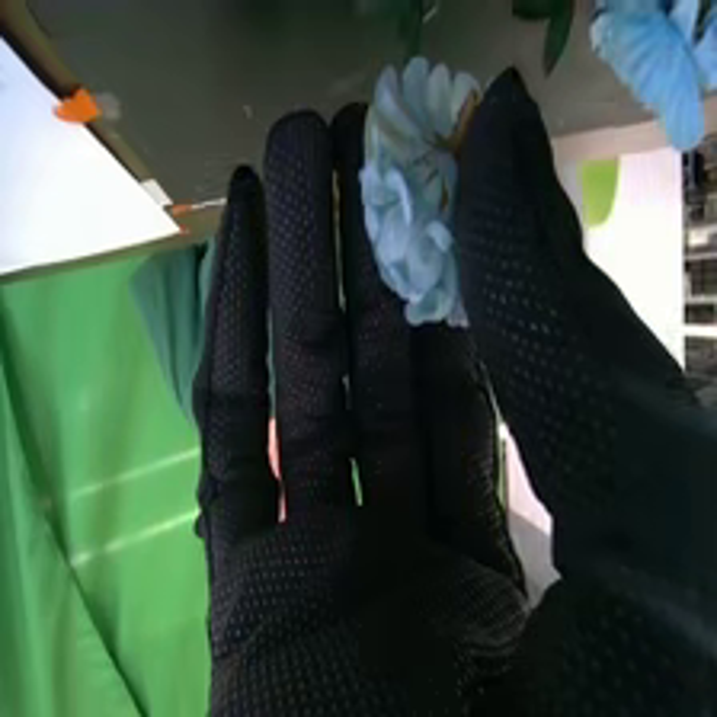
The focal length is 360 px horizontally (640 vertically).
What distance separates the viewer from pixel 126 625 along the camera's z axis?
116.3 cm

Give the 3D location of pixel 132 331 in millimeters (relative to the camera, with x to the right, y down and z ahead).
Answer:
(-721, -44, 1130)

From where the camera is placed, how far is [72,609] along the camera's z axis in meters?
1.106

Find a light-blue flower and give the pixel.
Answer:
[414, 200]

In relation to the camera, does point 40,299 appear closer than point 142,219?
No

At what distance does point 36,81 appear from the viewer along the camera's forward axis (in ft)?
0.312

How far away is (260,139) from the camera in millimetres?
163

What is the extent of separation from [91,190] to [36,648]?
136.2 centimetres

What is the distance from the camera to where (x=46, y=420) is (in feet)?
3.481

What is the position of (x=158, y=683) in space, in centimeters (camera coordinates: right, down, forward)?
(-68.4, 61.9, 120.5)

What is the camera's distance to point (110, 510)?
44.56 inches

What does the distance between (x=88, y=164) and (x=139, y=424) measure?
1.181m

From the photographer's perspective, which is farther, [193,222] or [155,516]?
[155,516]

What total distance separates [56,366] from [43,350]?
0.131ft

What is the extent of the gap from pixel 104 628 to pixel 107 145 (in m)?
1.352

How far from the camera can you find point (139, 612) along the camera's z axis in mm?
1175

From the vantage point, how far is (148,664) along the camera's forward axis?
1.193 m

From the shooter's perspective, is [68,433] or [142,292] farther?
[68,433]
